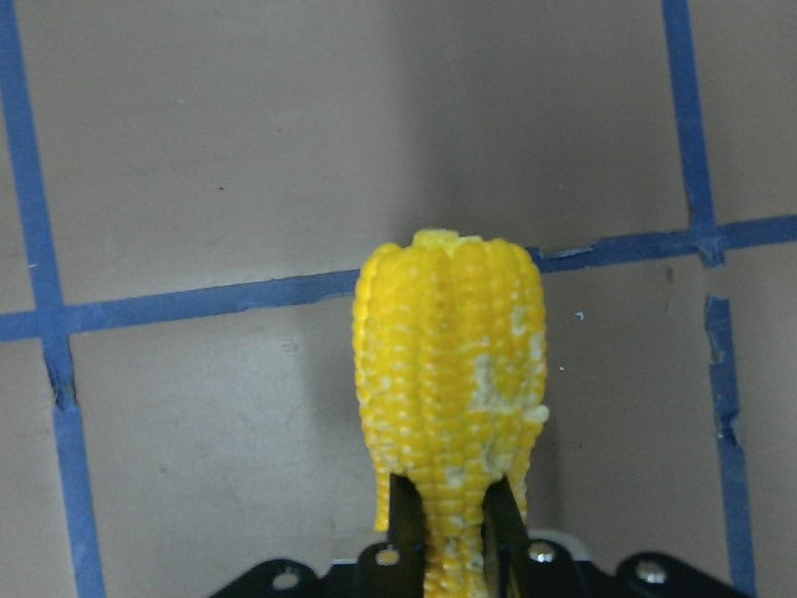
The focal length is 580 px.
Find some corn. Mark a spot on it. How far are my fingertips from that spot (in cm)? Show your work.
Where the fingertips would meet: at (446, 508), depth ≈ 16.0 cm
Corn: at (450, 310), depth ≈ 14.9 cm
Forward = object depth - fingertip depth = 14.9 - 16.0 = -1.1 cm
Right of the fingertips ≈ 0.0 cm
Down from the fingertips ≈ -5.5 cm
Distance = √(forward² + right² + down²) = √((-1.1)² + 0.0² + (-5.5)²) = 5.6 cm
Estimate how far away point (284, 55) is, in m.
0.219
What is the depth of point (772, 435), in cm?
23.0
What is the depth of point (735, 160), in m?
0.226
